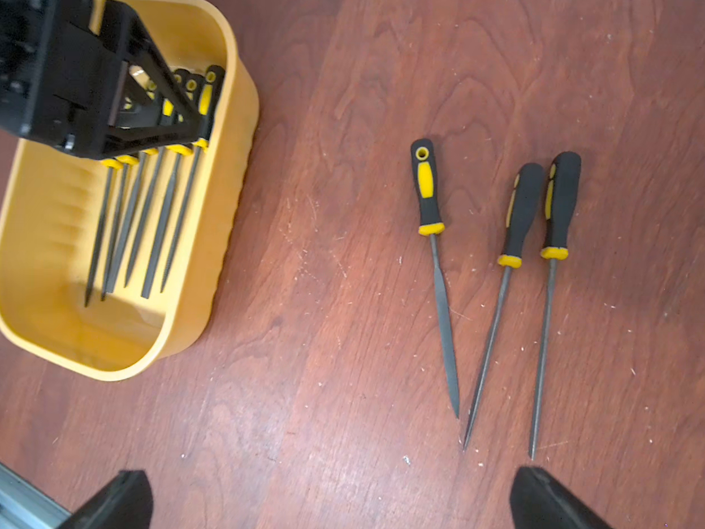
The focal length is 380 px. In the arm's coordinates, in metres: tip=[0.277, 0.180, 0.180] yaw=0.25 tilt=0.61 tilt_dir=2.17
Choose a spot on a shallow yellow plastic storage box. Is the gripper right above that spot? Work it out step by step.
Shallow yellow plastic storage box: at (104, 340)
Where the gripper would land: (393, 383)
Error right in the image ≈ -0.223 m
Error up in the image ≈ 0.025 m
Image right, in the arm's axes = (cos(yaw), sin(yaw)) = (cos(0.25), sin(0.25)) = (0.969, 0.247)
Image up, in the arm's axes = (-sin(yaw), cos(yaw)) = (-0.247, 0.969)
Move = error right × image right + error up × image up = -0.223 × (0.969, 0.247) + 0.025 × (-0.247, 0.969) = (-0.222, -0.031) m
New position = tip + move = (0.277, 0.180) + (-0.222, -0.031) = (0.055, 0.149) m
Length of the move = √((-0.222)² + (-0.031)²) = 0.224 m
Lined up (within 0.02 m)? 0.224 ≥ 0.02, so no
